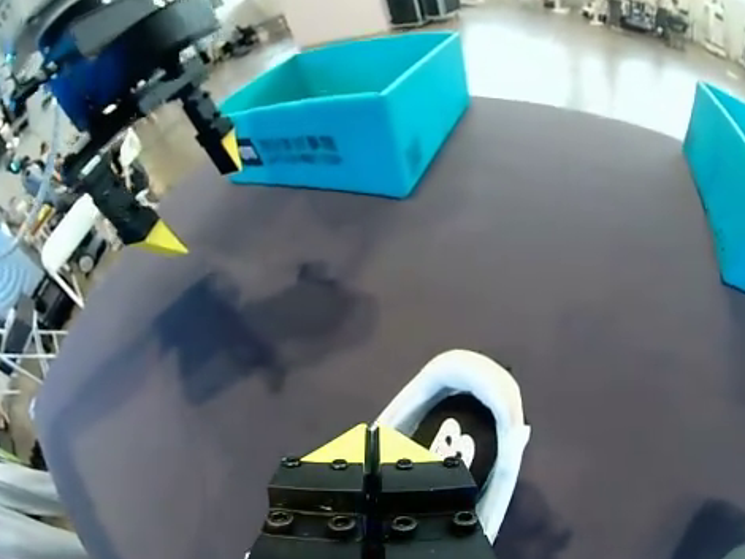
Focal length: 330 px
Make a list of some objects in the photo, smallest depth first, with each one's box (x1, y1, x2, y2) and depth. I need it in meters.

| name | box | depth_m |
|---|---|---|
| white and black slipper | [376, 350, 531, 542] | 0.193 |
| turquoise plastic bin | [220, 32, 469, 198] | 0.312 |

